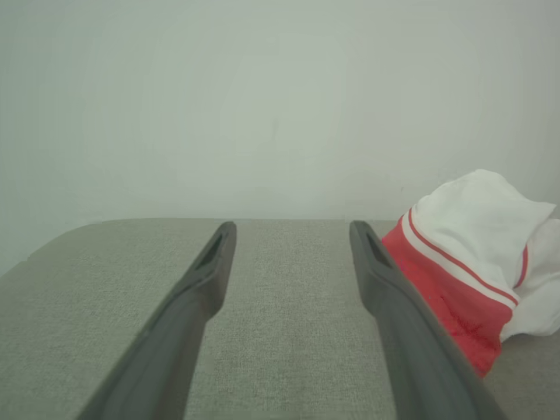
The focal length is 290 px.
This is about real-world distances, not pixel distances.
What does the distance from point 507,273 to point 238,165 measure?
0.486 m

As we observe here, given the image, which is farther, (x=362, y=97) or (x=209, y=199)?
(x=209, y=199)

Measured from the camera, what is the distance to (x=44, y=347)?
0.234 meters

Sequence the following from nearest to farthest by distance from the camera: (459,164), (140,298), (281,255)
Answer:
(140,298) → (281,255) → (459,164)

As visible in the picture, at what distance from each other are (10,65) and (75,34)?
143mm

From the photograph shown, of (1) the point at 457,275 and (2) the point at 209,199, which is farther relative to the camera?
(2) the point at 209,199

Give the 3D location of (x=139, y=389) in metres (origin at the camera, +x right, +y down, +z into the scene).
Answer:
(-0.028, 0.035, 0.054)

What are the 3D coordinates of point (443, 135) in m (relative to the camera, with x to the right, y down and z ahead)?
(0.335, -0.153, 0.565)

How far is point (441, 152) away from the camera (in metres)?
0.578

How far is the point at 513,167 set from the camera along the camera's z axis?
1.936ft

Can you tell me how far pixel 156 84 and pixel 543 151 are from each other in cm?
81.0

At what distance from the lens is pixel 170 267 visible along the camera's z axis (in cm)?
33.4

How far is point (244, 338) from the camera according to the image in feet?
0.784

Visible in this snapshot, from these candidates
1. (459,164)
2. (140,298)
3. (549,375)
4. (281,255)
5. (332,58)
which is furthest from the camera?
(459,164)

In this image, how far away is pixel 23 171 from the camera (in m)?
0.588

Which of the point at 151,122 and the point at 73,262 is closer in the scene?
the point at 73,262

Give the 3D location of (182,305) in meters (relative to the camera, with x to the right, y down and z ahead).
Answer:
(-0.026, 0.025, 0.074)

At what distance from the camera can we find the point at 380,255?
9.2cm

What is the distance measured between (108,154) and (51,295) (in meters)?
0.363

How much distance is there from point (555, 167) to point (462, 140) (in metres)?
0.243

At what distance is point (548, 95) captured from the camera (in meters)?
0.534

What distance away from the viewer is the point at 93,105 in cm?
54.3

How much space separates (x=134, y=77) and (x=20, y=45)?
0.688 ft
